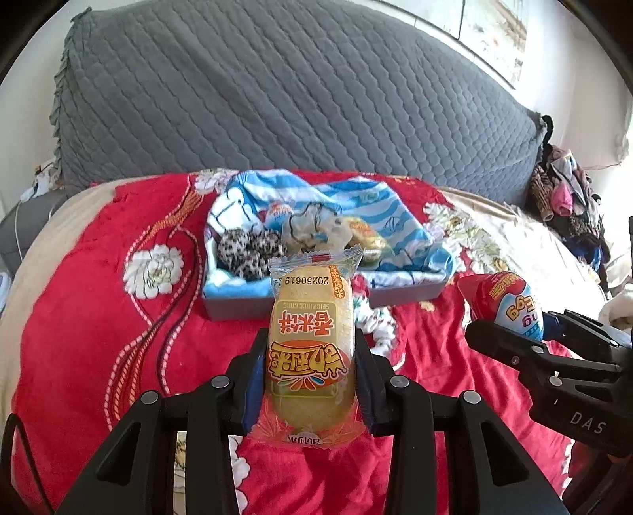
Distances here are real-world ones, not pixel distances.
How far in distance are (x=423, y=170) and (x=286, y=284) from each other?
31.73 inches

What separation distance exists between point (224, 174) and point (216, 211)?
0.25m

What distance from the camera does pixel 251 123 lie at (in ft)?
1.69

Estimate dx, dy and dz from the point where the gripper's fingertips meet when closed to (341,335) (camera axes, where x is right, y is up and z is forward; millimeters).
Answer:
(12, 8, -30)

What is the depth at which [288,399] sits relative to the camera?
0.289 ft

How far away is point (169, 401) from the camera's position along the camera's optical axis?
67 millimetres

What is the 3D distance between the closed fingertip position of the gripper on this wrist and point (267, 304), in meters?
0.12

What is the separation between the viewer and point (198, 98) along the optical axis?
43.4 cm

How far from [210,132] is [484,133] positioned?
38.98 inches

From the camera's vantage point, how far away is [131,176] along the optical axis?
0.48 meters

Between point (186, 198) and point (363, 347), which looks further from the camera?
point (186, 198)

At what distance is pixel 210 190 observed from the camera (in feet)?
1.41

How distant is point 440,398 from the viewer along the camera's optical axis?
0.07 m

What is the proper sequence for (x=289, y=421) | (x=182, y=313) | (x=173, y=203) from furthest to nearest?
(x=173, y=203), (x=182, y=313), (x=289, y=421)

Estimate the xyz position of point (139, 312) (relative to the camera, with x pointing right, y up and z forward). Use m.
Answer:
(-0.198, -0.046, 0.224)

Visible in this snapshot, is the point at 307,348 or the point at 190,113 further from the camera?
the point at 190,113

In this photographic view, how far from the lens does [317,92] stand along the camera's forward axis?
50.9cm

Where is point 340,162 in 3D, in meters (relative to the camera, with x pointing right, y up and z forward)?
(0.077, 0.309, 0.643)

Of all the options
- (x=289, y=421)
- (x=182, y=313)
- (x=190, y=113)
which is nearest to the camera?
(x=289, y=421)

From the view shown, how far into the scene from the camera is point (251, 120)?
51.0 cm

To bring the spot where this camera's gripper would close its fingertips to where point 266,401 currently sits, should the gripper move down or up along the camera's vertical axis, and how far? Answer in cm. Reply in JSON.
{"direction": "down", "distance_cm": 2.0}

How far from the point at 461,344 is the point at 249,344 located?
24.9 centimetres

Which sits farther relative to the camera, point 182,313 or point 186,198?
point 186,198

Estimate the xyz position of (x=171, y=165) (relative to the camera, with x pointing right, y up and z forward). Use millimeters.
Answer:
(-362, 271, 507)

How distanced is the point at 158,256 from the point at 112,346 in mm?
140

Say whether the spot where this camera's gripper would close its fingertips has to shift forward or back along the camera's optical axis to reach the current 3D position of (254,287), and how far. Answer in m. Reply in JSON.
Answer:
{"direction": "forward", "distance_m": 0.108}

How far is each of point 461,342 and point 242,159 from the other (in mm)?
609
